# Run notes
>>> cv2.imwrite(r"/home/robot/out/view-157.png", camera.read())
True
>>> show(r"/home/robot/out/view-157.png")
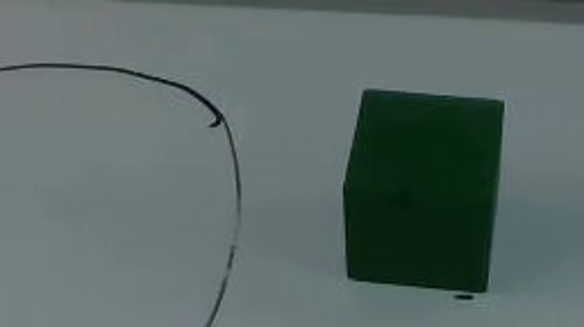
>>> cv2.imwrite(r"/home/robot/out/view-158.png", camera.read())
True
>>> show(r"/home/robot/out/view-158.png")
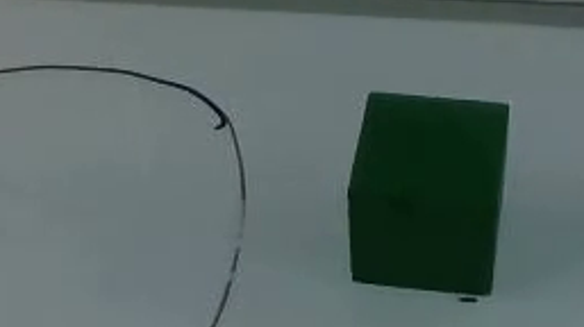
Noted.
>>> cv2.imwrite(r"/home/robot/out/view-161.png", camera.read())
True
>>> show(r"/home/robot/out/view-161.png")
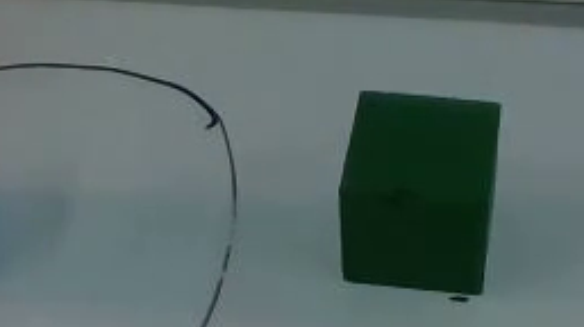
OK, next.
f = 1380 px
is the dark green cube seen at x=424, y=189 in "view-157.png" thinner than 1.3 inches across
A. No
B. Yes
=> A. No
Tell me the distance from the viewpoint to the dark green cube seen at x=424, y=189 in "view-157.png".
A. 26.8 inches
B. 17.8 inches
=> B. 17.8 inches
